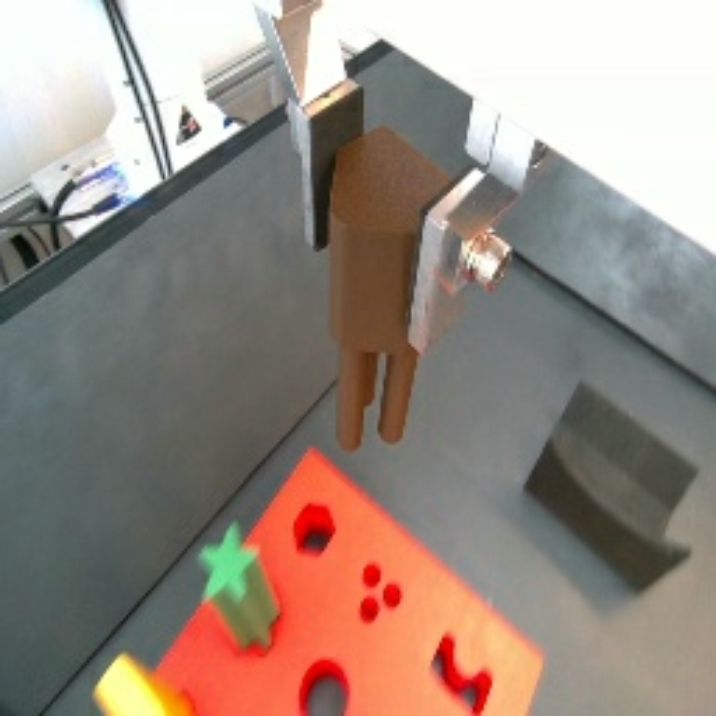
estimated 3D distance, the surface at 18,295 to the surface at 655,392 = 641 mm.
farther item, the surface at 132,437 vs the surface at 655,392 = The surface at 655,392.
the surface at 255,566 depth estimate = 267 mm.
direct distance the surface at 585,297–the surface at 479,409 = 195 mm.
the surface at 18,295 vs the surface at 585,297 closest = The surface at 18,295.
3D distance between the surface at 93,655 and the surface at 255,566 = 218 mm.
